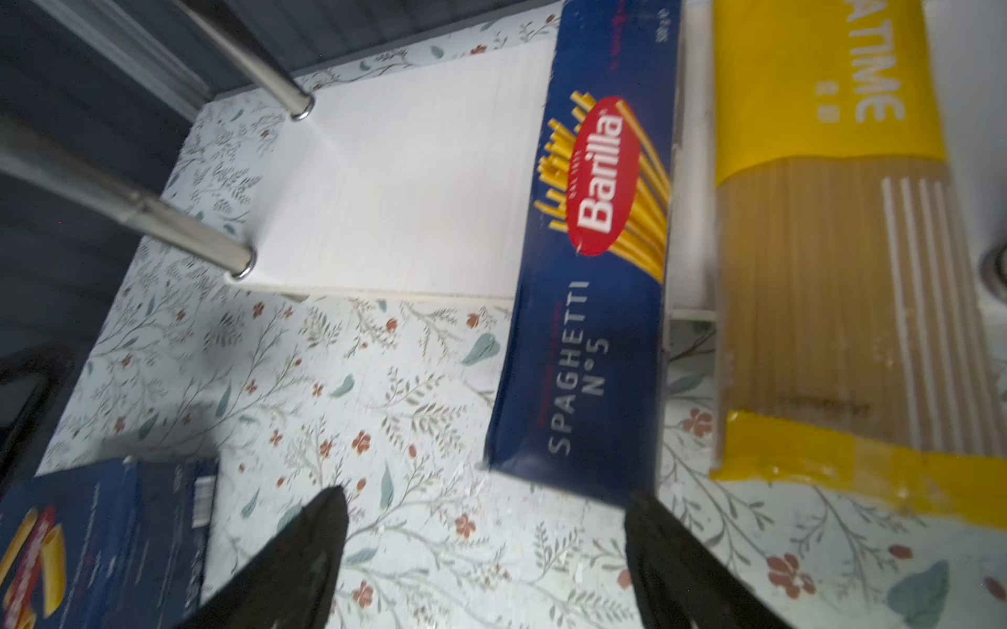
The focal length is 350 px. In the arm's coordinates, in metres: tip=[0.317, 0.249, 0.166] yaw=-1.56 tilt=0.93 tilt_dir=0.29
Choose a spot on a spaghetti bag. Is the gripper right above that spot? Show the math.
Spaghetti bag: pixel (575, 424)
Spot straight below the gripper: (530, 494)
Gap right in the picture ≈ 0.021 m
Gap up in the picture ≈ 0.025 m
Picture right, in the arm's axes = (cos(yaw), sin(yaw)) = (cos(-1.56), sin(-1.56)) = (0.011, -1.000)
Picture up, in the arm's axes = (-sin(yaw), cos(yaw)) = (1.000, 0.011)
Move = gap right × picture right + gap up × picture up = 0.021 × (0.011, -1.000) + 0.025 × (1.000, 0.011) = (0.025, -0.021) m
Goal = tip + move = (0.317, 0.249) + (0.025, -0.021) = (0.342, 0.228) m
Length of the move = √(0.025² + (-0.021)²) = 0.033 m
Lined up (within 0.02 m)? 0.033 ≥ 0.02, so no
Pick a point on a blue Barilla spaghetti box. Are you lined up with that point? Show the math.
Blue Barilla spaghetti box: pixel (103, 527)
Spot straight below the gripper: (530, 494)
Gap right in the picture ≈ -0.330 m
Gap up in the picture ≈ -0.025 m
Picture right, in the arm's axes = (cos(yaw), sin(yaw)) = (cos(-1.56), sin(-1.56)) = (0.011, -1.000)
Picture up, in the arm's axes = (-sin(yaw), cos(yaw)) = (1.000, 0.011)
Move = gap right × picture right + gap up × picture up = -0.330 × (0.011, -1.000) + (-0.025) × (1.000, 0.011) = (-0.029, 0.330) m
Goal = tip + move = (0.317, 0.249) + (-0.029, 0.330) = (0.288, 0.579) m
Length of the move = √((-0.029)² + 0.330²) = 0.331 m
Lined up (within 0.02 m)? 0.331 ≥ 0.02, so no
